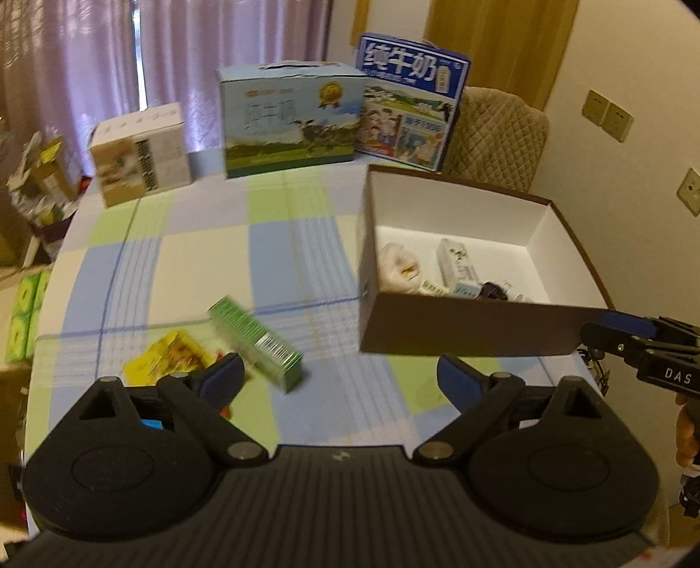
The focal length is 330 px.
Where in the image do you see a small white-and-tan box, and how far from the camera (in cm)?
(140, 153), 46.1 cm

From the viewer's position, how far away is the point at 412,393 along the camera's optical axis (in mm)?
356

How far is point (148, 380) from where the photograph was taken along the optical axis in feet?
1.006

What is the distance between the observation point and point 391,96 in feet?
1.971

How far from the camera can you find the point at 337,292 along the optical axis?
1.462ft

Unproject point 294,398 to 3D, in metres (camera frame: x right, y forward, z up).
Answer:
(-0.052, 0.337, -0.130)

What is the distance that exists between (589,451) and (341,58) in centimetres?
134.2

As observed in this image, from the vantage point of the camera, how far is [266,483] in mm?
50

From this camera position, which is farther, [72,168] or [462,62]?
[72,168]

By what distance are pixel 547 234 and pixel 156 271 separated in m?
0.647

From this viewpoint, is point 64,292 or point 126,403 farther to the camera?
point 64,292

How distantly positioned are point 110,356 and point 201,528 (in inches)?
15.59

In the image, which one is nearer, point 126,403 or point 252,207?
point 126,403

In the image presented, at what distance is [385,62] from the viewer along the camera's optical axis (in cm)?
54.9

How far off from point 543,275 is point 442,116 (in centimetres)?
37.8

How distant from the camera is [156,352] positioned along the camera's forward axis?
1.076 ft

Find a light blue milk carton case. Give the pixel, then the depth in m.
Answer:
(291, 125), 0.558 m

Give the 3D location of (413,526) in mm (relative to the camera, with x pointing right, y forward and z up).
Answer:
(12, 40, -40)

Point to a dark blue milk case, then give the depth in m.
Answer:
(409, 107), 0.608 m

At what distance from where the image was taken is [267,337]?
32.3cm
